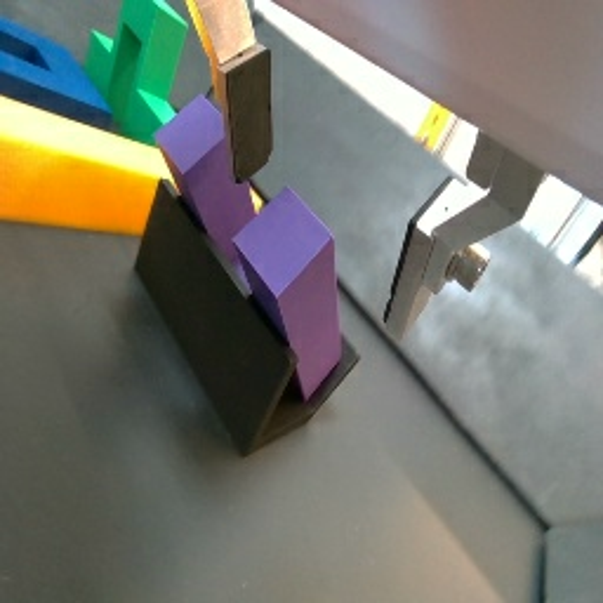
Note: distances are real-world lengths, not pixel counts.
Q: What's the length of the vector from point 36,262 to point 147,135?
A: 16 cm or so.
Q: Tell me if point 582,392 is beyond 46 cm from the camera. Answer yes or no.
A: No.
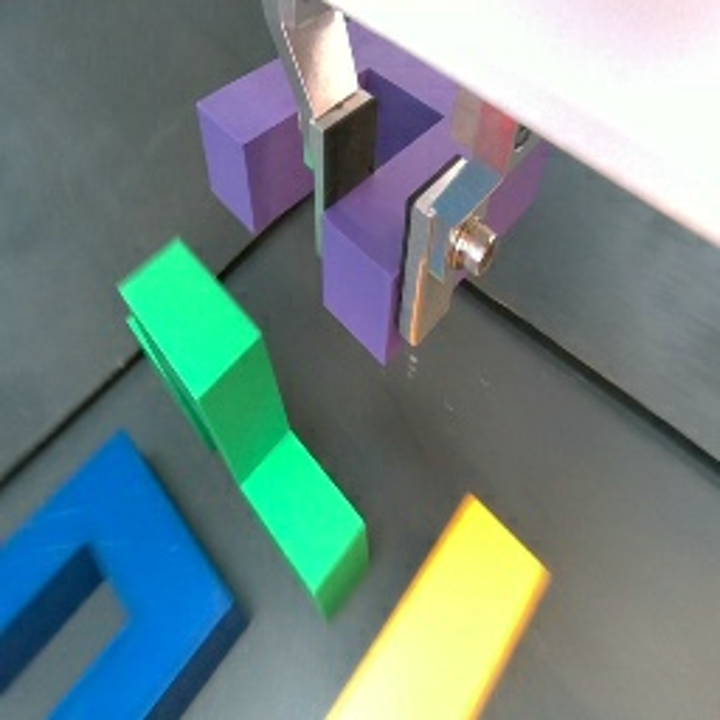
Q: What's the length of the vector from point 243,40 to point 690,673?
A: 38 cm or so.
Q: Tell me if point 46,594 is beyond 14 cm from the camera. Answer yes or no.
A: Yes.
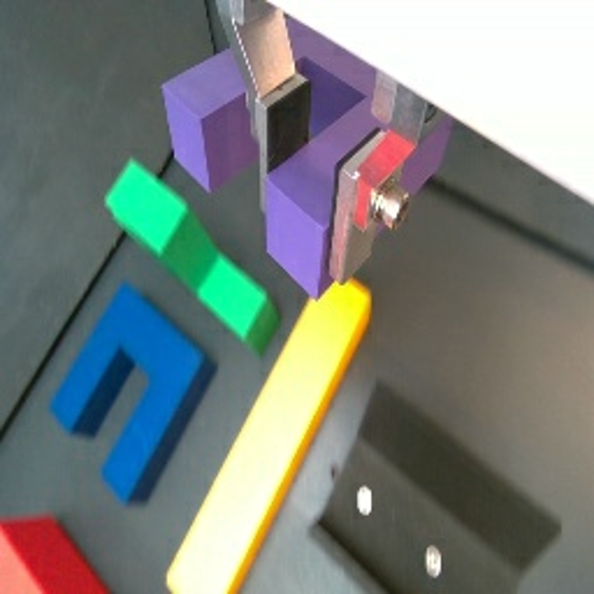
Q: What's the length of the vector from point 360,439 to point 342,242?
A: 17 cm or so.
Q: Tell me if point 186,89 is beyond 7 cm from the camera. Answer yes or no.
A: Yes.
